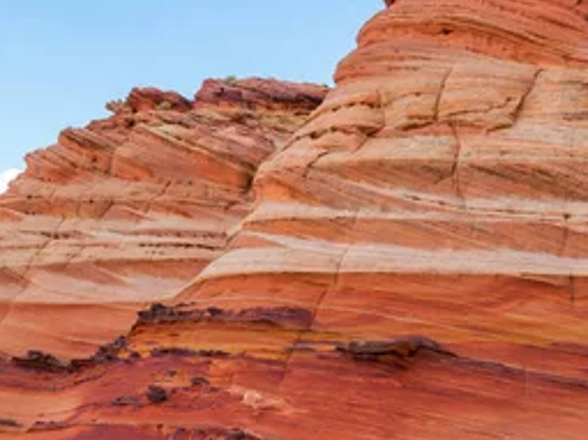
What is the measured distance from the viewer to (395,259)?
8.37m

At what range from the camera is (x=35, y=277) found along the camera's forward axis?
47.4 ft

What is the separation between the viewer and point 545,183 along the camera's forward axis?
869cm

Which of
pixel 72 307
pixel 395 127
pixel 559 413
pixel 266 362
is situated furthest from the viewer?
pixel 72 307

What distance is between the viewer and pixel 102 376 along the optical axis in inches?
402

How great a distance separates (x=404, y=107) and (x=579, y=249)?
3289mm

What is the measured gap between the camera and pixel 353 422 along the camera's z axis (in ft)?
23.7

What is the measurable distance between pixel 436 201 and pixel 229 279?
271 cm

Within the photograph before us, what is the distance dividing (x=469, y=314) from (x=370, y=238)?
1623 millimetres

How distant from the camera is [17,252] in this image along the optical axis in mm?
15243

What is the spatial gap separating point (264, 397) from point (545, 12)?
23.9ft

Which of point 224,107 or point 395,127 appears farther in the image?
point 224,107

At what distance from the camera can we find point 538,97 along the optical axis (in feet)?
32.4

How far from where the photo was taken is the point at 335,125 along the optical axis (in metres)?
10.5

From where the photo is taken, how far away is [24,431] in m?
10.5

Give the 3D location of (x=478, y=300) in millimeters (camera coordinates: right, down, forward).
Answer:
(1922, 844, 7769)

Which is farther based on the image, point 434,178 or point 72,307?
point 72,307

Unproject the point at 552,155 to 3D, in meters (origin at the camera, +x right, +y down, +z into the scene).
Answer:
(3.07, -0.76, 8.94)

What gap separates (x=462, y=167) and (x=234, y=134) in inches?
322

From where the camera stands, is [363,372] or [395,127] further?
[395,127]

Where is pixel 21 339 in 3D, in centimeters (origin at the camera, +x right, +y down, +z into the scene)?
(-486, 215, 1330)

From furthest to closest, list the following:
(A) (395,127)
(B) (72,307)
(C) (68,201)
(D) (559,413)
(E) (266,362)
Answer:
1. (C) (68,201)
2. (B) (72,307)
3. (A) (395,127)
4. (E) (266,362)
5. (D) (559,413)

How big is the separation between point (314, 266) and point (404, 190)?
1.52m
